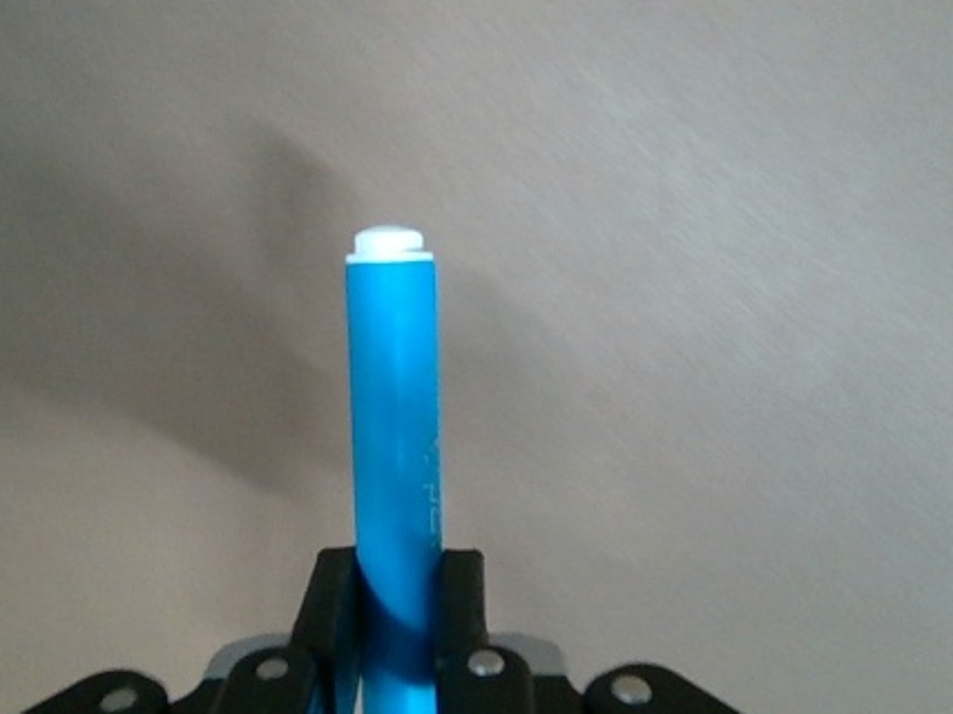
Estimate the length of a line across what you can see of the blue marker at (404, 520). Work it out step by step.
Actual span ~ 1.4 cm
Edges: (354, 522), (437, 519)
Apparent span = sqrt((437 - 354)**2 + (522 - 519)**2) = 83 px
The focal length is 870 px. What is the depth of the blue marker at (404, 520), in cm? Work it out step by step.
Depth = focal length * actual span / apparent span = 870 * 1.4 / 83 = 14.7 cm
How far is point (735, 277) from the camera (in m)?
0.203
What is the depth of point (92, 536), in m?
0.204
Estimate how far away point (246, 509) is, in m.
0.205
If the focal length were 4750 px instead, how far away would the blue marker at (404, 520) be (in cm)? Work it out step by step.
Depth = focal length * actual span / apparent span = 4750 * 1.4 / 83 = 80.1 cm
